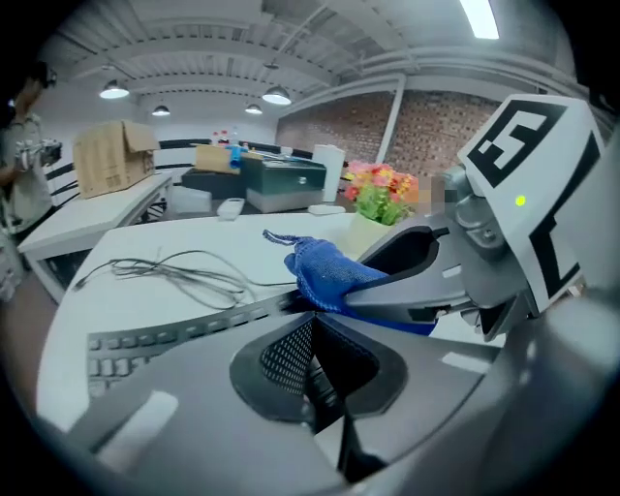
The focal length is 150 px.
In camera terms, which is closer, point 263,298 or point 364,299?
point 364,299

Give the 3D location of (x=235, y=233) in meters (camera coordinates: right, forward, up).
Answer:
(-0.149, 0.271, 0.022)

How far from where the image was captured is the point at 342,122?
2404 mm

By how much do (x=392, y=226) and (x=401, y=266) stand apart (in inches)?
6.95

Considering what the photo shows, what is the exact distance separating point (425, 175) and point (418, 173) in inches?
4.29

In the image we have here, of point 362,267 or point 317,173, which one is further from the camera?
point 317,173

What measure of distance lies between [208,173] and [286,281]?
449 mm

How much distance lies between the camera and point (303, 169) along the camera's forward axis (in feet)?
1.252

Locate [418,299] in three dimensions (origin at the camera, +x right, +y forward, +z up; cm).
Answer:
(6.2, 7.0, -3.2)

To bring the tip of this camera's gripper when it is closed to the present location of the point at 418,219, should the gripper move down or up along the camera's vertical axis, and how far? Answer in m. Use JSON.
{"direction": "up", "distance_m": 0.076}

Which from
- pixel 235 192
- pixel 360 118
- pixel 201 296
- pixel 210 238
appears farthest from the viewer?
pixel 360 118

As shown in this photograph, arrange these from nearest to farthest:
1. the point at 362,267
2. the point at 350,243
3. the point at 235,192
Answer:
the point at 362,267 → the point at 350,243 → the point at 235,192

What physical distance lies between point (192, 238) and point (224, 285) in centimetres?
13.6

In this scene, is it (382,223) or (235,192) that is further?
(235,192)

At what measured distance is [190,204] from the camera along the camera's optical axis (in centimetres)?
29.8

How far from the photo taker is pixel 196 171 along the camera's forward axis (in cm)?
38.1

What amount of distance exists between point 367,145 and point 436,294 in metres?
2.790

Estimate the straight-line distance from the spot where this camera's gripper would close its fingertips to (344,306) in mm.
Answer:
24

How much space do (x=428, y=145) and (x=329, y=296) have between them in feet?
7.572

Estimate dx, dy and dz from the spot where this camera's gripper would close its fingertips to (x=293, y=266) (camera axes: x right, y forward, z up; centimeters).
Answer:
(-2.5, 2.9, 3.2)

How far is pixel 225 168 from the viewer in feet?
1.384

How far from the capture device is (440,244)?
0.263 ft

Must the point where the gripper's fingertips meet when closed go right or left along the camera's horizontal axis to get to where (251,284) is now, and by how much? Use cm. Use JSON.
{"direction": "left", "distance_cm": 8.8}

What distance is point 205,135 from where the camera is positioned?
324.2 centimetres

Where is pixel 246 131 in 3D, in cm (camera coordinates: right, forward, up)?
(-216.6, 394.2, 383.1)

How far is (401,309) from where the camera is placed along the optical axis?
79 millimetres

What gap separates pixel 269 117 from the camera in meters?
4.101
